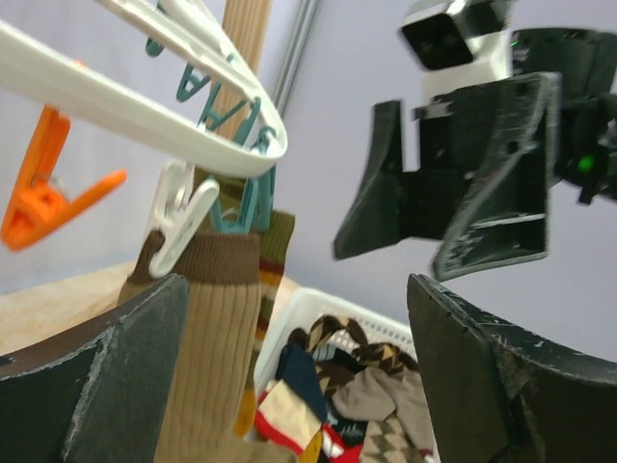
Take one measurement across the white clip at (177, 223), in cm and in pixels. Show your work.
True span: about 2.3 cm
Edge pixels: (151, 209), (194, 233)
Apparent span = sqrt((194 - 151)^2 + (233 - 209)^2) = 49 px
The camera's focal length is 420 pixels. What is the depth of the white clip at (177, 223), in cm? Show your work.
Distance = focal length * true span / apparent span = 420 * 2.3 / 49 = 19.7 cm
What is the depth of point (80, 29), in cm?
54.6
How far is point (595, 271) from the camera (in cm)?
69.9
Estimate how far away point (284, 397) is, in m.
0.475
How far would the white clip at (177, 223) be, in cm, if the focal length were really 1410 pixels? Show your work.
Distance = focal length * true span / apparent span = 1410 * 2.3 / 49 = 66.2 cm
